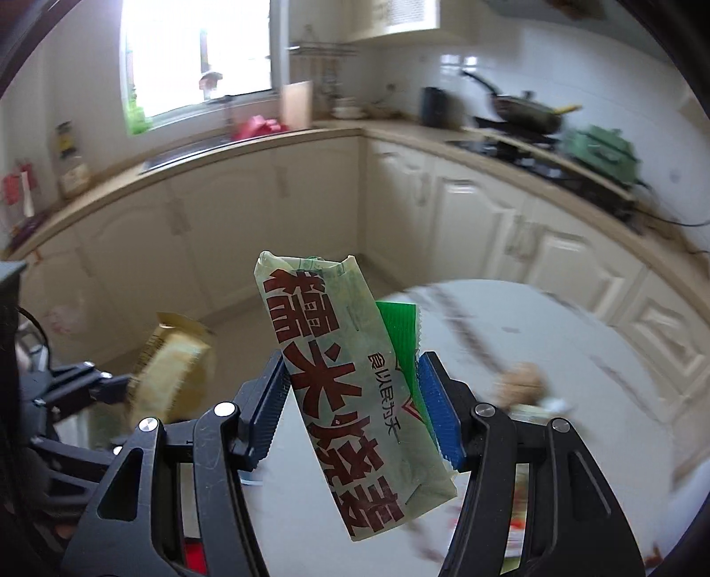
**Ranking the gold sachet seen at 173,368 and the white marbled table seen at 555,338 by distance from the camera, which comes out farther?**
white marbled table

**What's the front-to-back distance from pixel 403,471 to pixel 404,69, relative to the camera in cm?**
121.7

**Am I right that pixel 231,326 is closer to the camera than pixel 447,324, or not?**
no

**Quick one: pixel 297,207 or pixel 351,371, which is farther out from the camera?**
pixel 297,207

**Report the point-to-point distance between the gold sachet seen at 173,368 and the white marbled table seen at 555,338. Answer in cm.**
42.0

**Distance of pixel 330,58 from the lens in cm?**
125.3

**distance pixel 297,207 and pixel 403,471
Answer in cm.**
114.8

